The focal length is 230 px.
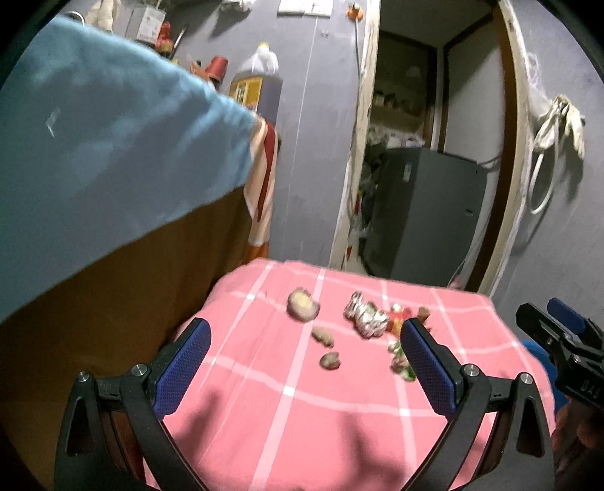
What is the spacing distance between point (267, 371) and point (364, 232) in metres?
1.565

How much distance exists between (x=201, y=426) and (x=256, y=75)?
2.000ft

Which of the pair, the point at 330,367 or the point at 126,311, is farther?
the point at 330,367

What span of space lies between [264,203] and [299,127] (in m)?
0.267

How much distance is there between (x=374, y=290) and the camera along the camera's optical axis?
1.169ft

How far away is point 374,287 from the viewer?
365 millimetres

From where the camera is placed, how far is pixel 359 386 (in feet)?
0.610

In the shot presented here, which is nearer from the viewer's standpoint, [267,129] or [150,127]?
[150,127]

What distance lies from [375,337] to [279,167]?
0.548m

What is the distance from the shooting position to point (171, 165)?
0.463 ft

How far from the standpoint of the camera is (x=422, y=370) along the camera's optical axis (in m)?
0.080

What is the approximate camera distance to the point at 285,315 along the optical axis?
0.833 feet

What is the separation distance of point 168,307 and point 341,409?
176mm

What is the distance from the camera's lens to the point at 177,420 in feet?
0.382

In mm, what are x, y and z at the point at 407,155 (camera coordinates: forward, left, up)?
(1029, -536, 509)

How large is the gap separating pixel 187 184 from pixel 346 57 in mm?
665

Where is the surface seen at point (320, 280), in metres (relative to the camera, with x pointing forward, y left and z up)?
(0.348, -0.026, -0.038)

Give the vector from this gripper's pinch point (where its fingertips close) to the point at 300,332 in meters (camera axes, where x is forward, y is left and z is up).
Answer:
(0.107, 0.003, -0.048)

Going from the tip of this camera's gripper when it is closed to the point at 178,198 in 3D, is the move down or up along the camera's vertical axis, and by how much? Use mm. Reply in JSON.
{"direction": "up", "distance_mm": 81}

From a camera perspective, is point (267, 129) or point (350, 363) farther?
point (267, 129)

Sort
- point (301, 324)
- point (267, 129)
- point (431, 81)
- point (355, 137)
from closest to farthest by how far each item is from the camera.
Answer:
point (301, 324)
point (267, 129)
point (355, 137)
point (431, 81)

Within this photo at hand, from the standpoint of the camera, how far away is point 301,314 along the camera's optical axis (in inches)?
9.93

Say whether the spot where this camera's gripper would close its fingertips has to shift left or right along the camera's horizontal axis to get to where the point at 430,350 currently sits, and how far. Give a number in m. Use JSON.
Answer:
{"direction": "right", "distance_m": 0.053}

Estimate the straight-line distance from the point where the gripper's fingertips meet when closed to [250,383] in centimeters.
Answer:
8.7

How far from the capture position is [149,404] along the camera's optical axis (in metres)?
0.047

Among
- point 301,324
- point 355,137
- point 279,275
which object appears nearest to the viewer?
point 301,324

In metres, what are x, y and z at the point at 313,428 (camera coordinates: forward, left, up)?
(0.141, -0.008, -0.132)
